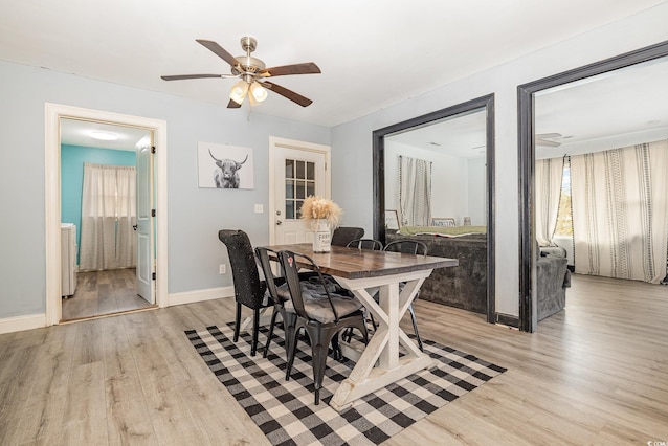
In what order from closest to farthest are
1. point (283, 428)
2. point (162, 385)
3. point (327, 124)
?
point (283, 428) → point (162, 385) → point (327, 124)

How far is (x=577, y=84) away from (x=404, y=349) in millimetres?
2520

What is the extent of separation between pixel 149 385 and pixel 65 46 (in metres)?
2.80

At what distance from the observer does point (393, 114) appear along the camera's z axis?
4.11m

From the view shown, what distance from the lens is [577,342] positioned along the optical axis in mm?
2572

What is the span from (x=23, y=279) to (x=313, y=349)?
2.99 m

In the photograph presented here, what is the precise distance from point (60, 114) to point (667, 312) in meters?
6.54

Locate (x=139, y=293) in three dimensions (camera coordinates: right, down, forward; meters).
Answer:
(-2.54, 0.92, 4.17)

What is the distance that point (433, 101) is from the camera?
359 cm

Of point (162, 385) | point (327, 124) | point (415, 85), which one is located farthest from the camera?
point (327, 124)

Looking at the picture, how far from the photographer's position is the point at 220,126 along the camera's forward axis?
4060 millimetres

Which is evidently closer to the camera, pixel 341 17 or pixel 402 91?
pixel 341 17

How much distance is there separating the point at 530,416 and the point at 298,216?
3.69m

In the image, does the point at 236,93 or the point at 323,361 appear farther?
the point at 236,93

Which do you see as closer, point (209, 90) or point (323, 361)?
point (323, 361)

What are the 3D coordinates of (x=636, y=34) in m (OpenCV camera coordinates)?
(2.14, -1.34, 2.25)

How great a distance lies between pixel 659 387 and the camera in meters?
1.88

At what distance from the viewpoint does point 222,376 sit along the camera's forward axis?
79.9 inches

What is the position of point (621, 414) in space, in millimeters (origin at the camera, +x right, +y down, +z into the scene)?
(1477, 981, 1636)

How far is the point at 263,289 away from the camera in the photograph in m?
2.38

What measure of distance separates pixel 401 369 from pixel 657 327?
8.94ft

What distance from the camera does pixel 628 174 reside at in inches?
211

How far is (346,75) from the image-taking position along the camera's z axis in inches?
128
